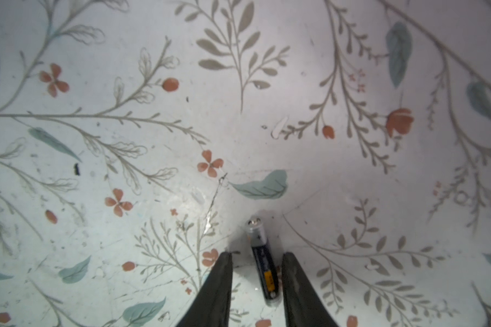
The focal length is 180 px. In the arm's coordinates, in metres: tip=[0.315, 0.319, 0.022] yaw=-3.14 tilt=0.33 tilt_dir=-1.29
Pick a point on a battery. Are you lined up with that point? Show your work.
Battery: at (262, 263)
Going straight down, the gripper lands at: (254, 263)
Offset right in the image: about 0.003 m
Offset up in the image: about 0.000 m
Image right, in the arm's axes = (cos(yaw), sin(yaw)) = (cos(-3.14), sin(-3.14)) = (-1.000, -0.002)
Image up, in the arm's axes = (-sin(yaw), cos(yaw)) = (0.002, -1.000)
Move = offset right * image right + offset up * image up = 0.003 * (-1.000, -0.002) + 0.000 * (0.002, -1.000) = (-0.003, 0.000) m
Target = tip + move = (0.315, 0.319) + (-0.003, 0.000) = (0.312, 0.319) m
Distance to move = sqrt((-0.003)^2 + 0.000^2) = 0.003 m
Lined up (within 0.02 m)? 0.003 < 0.02, so yes
